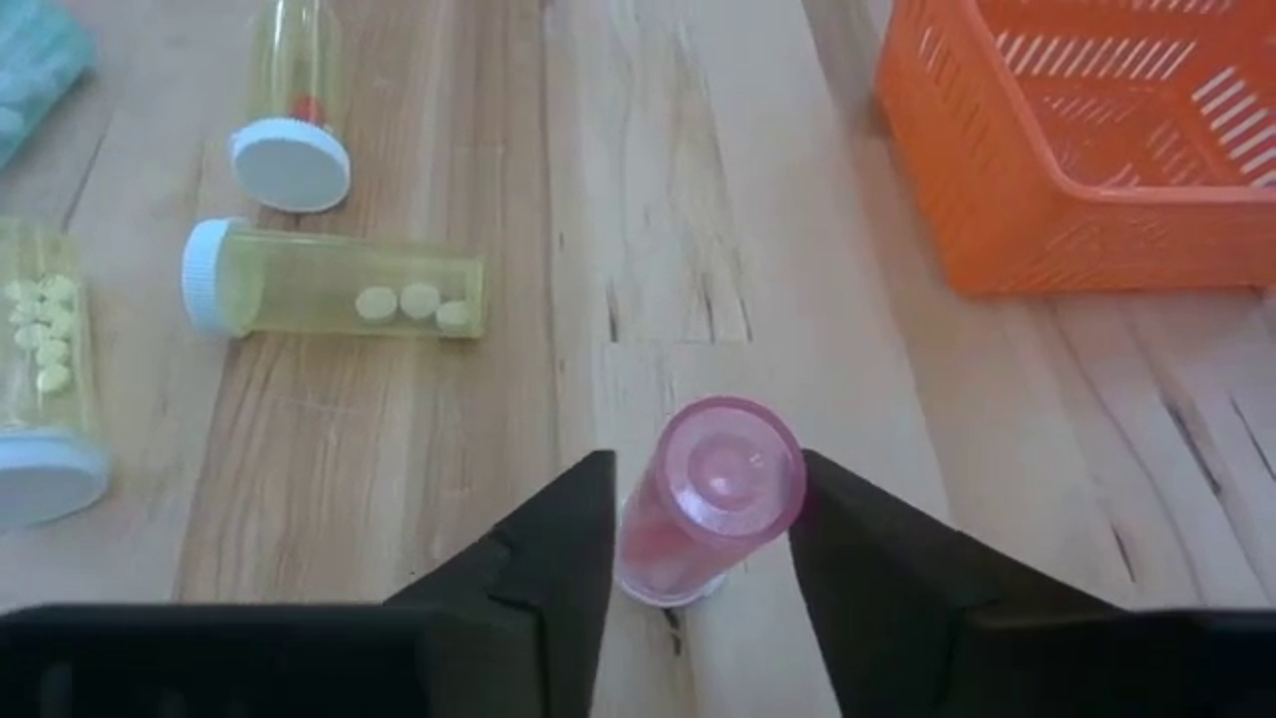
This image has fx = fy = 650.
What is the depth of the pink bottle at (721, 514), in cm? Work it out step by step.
Physical span ~ 1.9 cm
Opposite edges: (647, 474), (768, 540)
Span in pixels = sqrt((768 - 647)**2 + (540 - 474)**2) = 138 px
Distance = focal length * physical span / span in pixels = 650 * 1.9 / 138 = 8.9 cm
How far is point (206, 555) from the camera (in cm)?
13.3
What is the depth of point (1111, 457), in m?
0.174
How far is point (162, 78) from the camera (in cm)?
18.7
